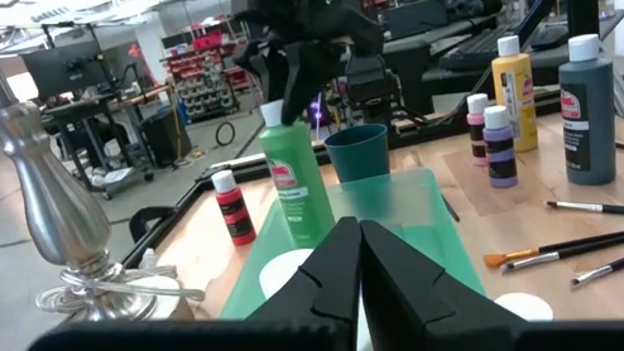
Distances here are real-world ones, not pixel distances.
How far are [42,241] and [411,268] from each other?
1.215 ft

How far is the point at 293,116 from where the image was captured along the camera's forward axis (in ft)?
1.313

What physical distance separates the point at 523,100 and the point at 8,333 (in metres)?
2.380

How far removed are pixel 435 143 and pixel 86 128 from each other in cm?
363.8

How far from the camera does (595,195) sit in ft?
1.407

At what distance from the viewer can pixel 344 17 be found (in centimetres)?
38.2

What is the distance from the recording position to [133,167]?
370.5 centimetres

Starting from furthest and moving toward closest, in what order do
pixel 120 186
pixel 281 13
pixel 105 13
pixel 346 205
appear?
pixel 105 13, pixel 120 186, pixel 346 205, pixel 281 13

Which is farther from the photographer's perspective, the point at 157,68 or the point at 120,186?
the point at 157,68

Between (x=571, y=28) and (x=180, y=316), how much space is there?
0.745 m

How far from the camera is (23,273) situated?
246.8cm

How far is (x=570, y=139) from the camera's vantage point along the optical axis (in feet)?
1.494

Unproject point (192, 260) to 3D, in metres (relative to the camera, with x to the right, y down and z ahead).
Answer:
(-0.155, 0.111, 0.538)

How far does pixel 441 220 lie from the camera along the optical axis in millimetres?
410

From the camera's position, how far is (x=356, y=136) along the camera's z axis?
0.603m

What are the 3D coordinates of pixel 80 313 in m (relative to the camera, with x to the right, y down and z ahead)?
(-0.223, 0.133, 0.399)

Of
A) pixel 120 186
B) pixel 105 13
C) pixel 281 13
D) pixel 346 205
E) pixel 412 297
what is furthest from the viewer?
pixel 105 13

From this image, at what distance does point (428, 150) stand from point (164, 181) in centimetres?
300.5

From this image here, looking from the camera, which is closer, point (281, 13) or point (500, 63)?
point (281, 13)

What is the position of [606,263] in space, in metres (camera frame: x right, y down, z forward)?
(0.245, 0.073, 0.333)

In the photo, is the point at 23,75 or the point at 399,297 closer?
the point at 399,297

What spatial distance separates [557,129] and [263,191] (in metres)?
0.468

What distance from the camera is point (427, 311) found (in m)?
0.061
